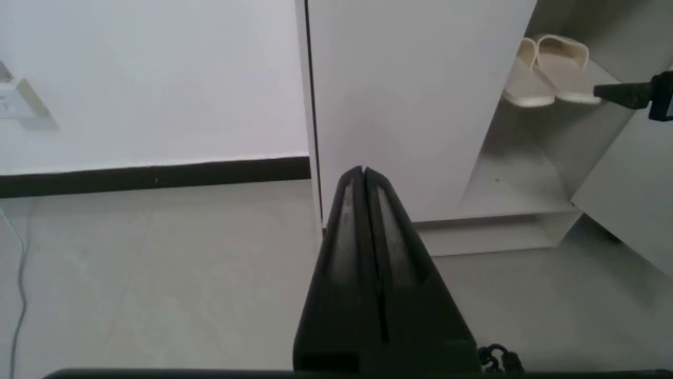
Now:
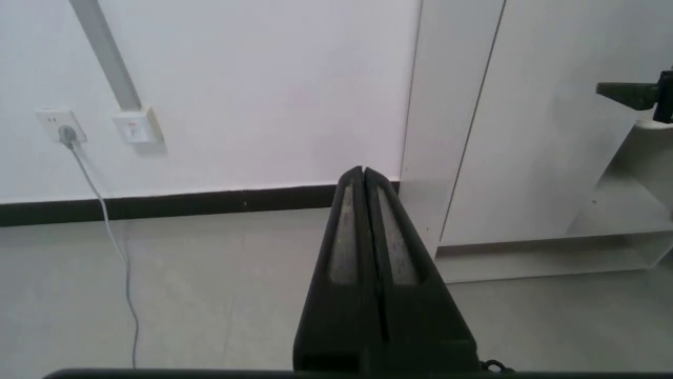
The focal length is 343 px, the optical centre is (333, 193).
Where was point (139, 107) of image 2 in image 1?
[8, 79]
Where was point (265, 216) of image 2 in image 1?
[175, 192]
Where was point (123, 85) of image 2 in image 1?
out of view
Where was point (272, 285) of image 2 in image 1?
[169, 264]
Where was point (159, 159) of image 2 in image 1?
[49, 134]
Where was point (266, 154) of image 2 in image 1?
[162, 128]
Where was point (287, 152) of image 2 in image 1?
[184, 126]
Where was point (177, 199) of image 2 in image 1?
[79, 175]
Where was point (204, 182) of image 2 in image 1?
[104, 158]
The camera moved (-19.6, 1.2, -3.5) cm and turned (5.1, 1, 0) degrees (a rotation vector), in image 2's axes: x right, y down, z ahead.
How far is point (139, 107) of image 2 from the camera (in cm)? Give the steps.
Match in image 1: (8, 79)
Lens distortion: small
Corrected for the turn = (8, 79) rotated by (-5.1, -1, 0) degrees = (5, 110)
Shift in x = 5 - 139 = -134 px
Pixels from centre = 5 - 333 = -328 px
Depth = (focal length * move right - pixels from centre * move ahead) / shift = (343 * (-19.6) - (-328) * (-3.5)) / (-134) = (-6722.8 - 1148) / (-134) = -7870.8 / (-134) = 58.7 cm
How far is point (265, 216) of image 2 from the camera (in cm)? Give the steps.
Match in image 1: (175, 192)
Lens distortion: small
Corrected for the turn = (175, 192) rotated by (-5.1, -1, 0) degrees = (167, 223)
Shift in x = 167 - 265 = -98 px
Pixels from centre = 167 - 333 = -166 px
Depth = (focal length * move right - pixels from centre * move ahead) / shift = (343 * (-19.6) - (-166) * (-3.5)) / (-98) = (-6722.8 - 581) / (-98) = -7303.8 / (-98) = 74.5 cm
